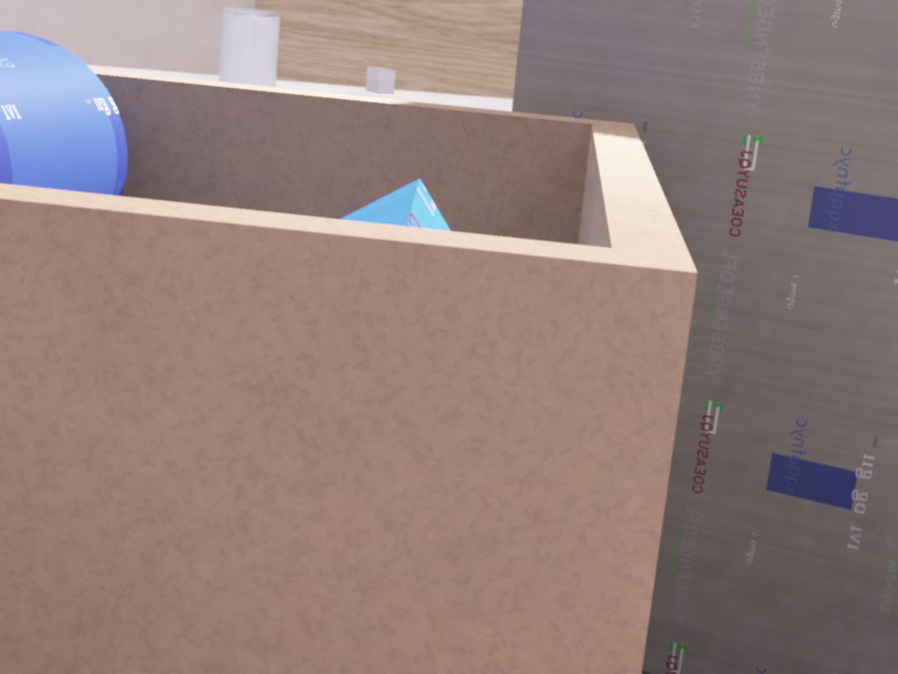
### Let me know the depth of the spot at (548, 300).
I'd estimate 8.1 inches.

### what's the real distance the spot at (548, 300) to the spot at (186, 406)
That's roughly 2.2 inches.

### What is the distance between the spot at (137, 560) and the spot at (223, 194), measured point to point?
Close to 7.6 inches.

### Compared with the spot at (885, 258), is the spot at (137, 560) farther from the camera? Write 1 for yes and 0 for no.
0

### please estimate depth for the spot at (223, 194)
15.6 inches, roughly.

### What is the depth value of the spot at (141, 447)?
Looks like 8.5 inches.

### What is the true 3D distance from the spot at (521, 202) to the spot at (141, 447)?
About 7.7 inches apart.

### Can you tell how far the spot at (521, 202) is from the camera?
Looks like 15.4 inches.

